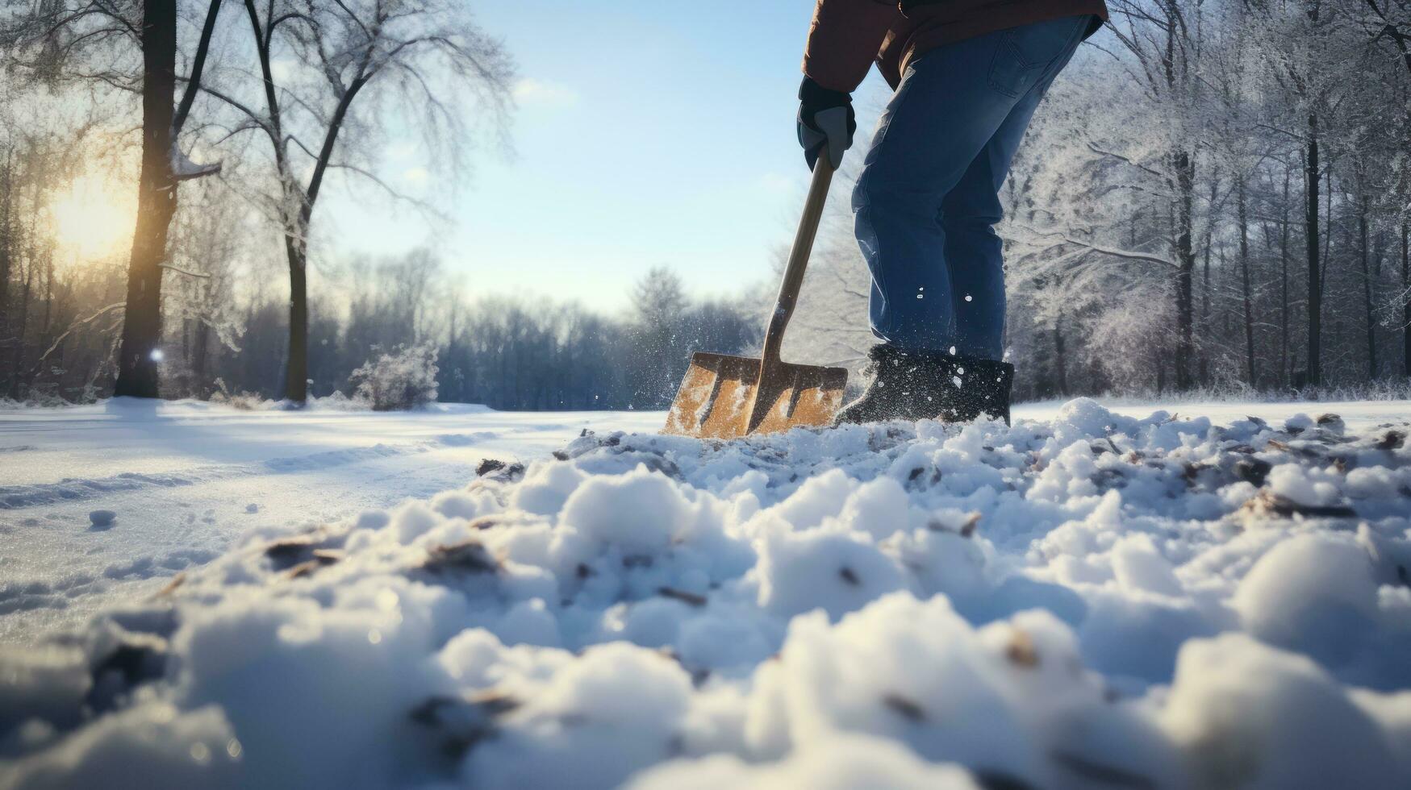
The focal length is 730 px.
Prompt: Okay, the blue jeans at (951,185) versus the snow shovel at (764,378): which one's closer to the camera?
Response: blue jeans

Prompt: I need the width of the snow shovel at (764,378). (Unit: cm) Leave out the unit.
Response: 44

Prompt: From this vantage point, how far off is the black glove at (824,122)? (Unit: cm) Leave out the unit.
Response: 183

